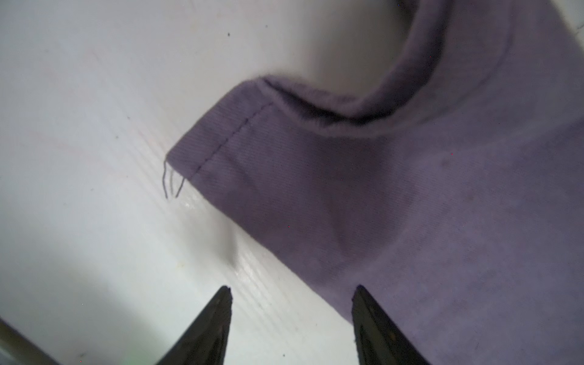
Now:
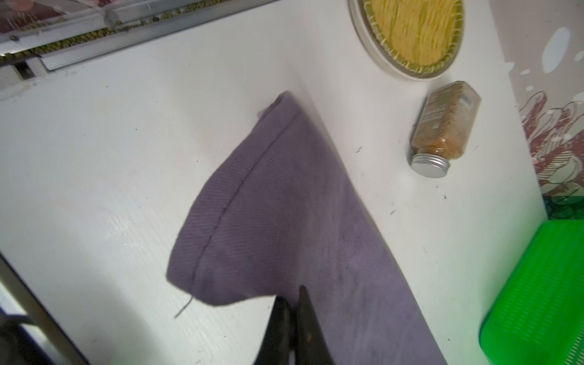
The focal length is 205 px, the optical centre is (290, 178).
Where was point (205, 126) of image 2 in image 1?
out of view
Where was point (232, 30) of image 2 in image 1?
out of view
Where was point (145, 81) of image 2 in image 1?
out of view
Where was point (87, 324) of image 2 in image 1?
[66, 333]
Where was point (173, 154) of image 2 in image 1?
[173, 13]
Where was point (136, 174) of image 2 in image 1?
[95, 59]
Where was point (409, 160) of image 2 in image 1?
out of view
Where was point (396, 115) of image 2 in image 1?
out of view
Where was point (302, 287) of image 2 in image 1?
on the gripper
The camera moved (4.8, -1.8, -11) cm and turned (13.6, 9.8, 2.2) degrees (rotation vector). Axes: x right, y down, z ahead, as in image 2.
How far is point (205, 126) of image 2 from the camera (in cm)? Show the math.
Same point in image 1: out of view, so can't triangulate
Depth ~ 20.3 cm
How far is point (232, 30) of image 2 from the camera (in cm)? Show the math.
Same point in image 1: out of view, so can't triangulate
Depth ~ 21.2 cm
